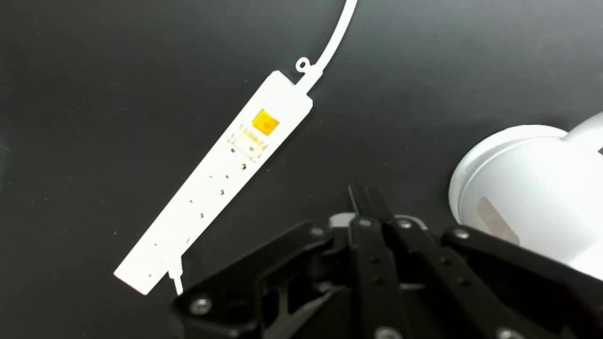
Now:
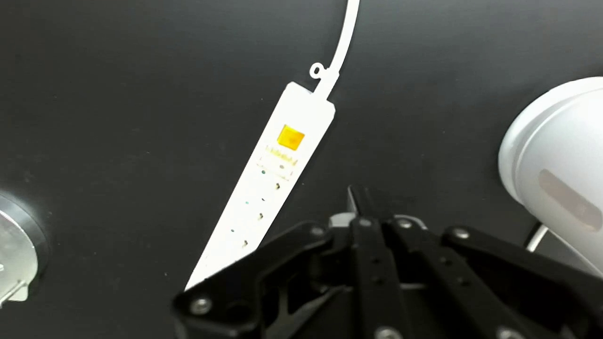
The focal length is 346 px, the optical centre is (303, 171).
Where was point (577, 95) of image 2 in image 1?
[526, 138]
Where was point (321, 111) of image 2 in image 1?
[299, 104]
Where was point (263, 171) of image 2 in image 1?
[232, 149]
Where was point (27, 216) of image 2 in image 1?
out of view
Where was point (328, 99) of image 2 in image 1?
[308, 93]
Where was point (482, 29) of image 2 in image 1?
[458, 61]
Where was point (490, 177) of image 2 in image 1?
[439, 197]
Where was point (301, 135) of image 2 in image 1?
[276, 123]
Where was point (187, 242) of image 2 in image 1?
[143, 205]
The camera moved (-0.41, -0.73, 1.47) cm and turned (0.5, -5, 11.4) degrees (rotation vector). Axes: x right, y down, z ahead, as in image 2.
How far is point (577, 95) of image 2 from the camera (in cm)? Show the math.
In image 1: (526, 138)
Lens distortion: small
With the camera's turn undone = (526, 138) rotated by (-0.5, 5, -11.4) degrees = (559, 90)
Parallax in x = 559 − 577 = -18 px
Pixels from centre = 559 − 303 = 256 px
Depth = (focal length × move right − pixels from centre × move ahead) ÷ parallax = (346 × (-0.41) − 256 × 1.47) ÷ (-18) = (-141.86 − 376.32) ÷ (-18) = -518.18 ÷ (-18) = 28.8 cm
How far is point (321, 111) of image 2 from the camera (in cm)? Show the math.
In image 1: (299, 104)
Lens distortion: small
With the camera's turn undone = (299, 104) rotated by (-0.5, 5, -11.4) degrees = (316, 106)
Parallax in x = 316 − 321 = -5 px, too small to triangulate
Estimated depth ≈ 30.5 cm
